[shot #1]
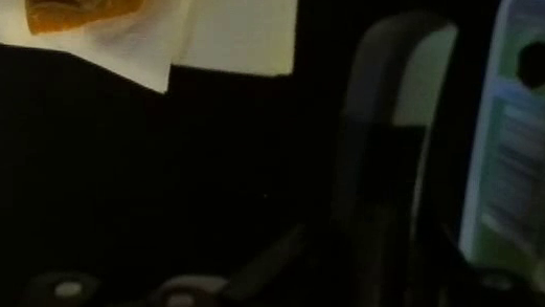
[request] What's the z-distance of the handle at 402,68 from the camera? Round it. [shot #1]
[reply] Roughly 14 cm
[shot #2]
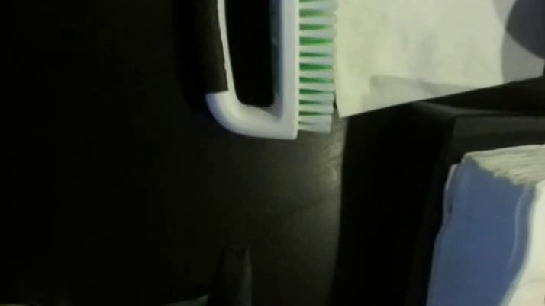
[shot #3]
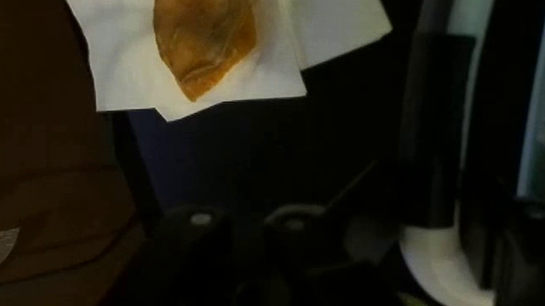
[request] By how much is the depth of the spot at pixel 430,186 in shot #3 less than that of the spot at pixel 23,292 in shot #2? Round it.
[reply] 13 cm
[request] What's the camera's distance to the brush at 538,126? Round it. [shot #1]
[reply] Roughly 16 cm
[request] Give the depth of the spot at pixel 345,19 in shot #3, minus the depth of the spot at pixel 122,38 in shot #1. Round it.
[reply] -4 cm
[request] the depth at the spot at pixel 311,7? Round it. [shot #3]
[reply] Roughly 30 cm
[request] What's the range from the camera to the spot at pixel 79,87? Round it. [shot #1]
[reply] Roughly 36 cm
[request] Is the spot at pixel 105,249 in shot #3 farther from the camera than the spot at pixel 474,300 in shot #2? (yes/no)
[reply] Yes
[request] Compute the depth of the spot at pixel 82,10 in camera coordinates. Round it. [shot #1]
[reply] Roughly 33 cm
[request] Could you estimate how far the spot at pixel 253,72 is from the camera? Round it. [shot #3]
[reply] Roughly 34 cm
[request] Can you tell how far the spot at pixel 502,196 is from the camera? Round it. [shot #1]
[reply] Roughly 17 cm
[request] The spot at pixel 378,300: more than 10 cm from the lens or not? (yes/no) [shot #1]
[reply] Yes
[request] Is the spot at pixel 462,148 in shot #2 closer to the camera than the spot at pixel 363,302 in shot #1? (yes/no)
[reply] No
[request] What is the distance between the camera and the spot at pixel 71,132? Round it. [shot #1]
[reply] Roughly 37 cm
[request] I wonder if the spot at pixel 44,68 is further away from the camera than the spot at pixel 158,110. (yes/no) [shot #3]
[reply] Yes
